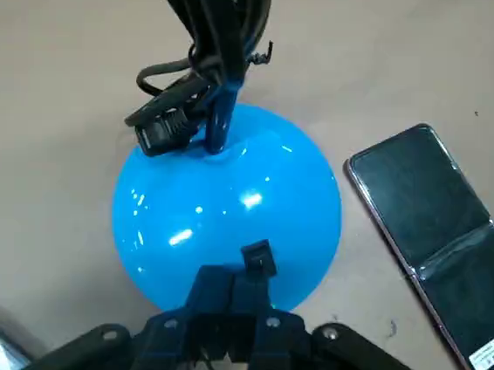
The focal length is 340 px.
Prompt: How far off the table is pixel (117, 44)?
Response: 0 mm

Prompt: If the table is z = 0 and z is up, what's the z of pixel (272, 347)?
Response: 119 mm

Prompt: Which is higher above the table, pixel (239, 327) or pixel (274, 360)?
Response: pixel (274, 360)

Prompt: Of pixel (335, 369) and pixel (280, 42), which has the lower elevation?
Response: pixel (280, 42)

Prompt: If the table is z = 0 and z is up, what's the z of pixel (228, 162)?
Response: 17 mm

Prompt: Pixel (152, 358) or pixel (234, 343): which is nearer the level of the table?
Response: pixel (234, 343)

